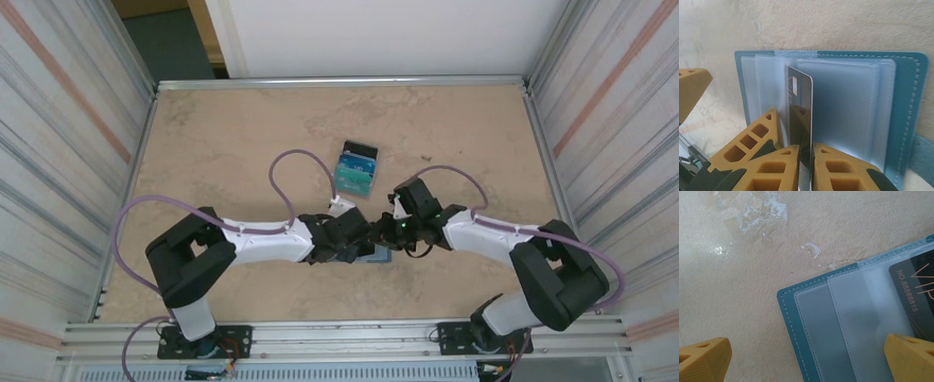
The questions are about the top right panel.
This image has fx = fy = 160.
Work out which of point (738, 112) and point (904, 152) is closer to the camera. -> point (904, 152)
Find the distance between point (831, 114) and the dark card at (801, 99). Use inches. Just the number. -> 1
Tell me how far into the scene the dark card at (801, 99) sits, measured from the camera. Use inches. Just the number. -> 4
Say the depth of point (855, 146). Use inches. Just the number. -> 4
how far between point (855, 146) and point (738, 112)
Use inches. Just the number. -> 6
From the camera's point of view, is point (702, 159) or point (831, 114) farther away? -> point (702, 159)
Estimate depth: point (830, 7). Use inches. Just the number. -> 4
